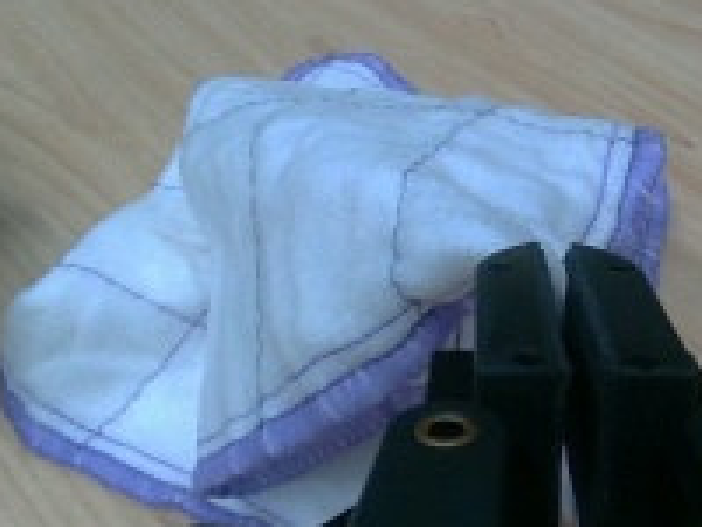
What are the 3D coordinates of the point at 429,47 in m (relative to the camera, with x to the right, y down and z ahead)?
(0.032, -0.086, 0.304)

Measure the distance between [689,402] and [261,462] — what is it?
11.1 cm

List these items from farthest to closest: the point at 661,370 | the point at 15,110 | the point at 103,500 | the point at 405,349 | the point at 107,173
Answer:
the point at 15,110 > the point at 107,173 > the point at 103,500 > the point at 405,349 > the point at 661,370

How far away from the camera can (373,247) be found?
146 millimetres

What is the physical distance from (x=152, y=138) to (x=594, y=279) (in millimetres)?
216

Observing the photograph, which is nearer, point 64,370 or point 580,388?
point 580,388

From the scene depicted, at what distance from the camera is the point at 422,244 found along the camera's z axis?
13.6 cm

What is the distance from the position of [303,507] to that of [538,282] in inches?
4.25

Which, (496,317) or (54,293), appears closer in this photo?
(496,317)

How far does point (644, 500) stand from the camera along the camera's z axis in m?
0.075

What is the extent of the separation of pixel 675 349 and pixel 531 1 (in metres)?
0.277

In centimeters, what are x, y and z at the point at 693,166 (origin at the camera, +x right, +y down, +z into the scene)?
(11.8, -3.4, 24.9)

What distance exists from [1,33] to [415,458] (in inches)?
12.56

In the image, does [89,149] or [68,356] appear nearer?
[68,356]

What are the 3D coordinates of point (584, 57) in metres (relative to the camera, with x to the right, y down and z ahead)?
(0.092, -0.081, 0.292)

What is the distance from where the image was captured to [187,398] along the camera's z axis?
20.2 cm

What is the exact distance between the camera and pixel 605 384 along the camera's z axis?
2.89 inches

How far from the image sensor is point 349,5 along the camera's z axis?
1.073ft

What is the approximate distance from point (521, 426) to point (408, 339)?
0.066 metres

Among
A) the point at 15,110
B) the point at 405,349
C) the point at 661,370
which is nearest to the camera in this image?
the point at 661,370

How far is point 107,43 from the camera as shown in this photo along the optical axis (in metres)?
0.322

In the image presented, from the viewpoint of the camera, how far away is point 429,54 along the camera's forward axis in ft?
0.989

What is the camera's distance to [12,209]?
0.265 metres
